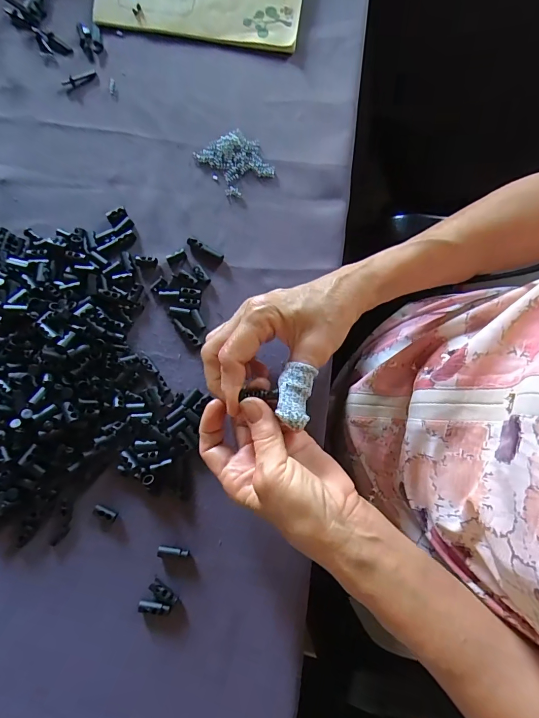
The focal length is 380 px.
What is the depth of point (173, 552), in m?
0.302
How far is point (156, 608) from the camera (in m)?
0.295
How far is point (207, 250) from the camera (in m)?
0.345
